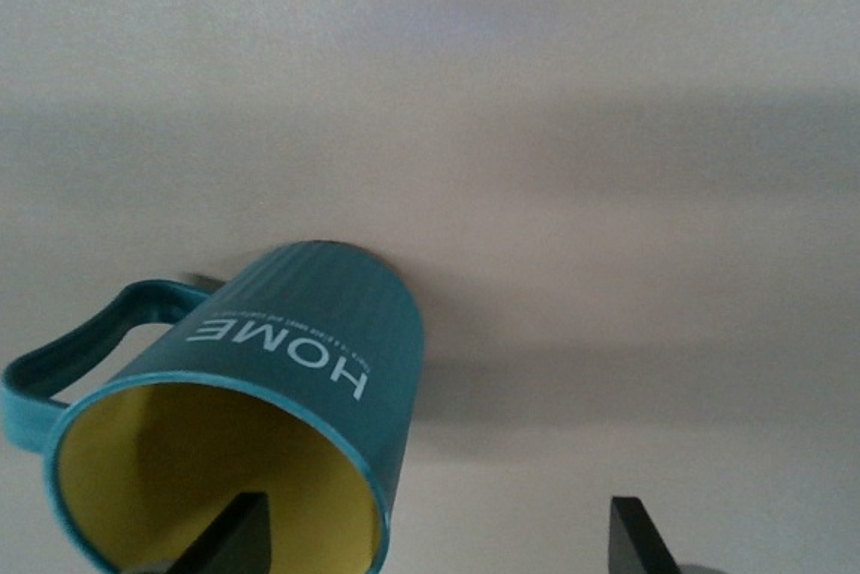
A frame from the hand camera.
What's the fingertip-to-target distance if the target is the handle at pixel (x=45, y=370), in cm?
About 11.6 cm.
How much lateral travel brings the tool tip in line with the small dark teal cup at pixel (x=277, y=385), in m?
About 0.035 m left.
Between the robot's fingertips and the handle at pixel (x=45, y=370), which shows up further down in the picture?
In the picture, the robot's fingertips appear further down.
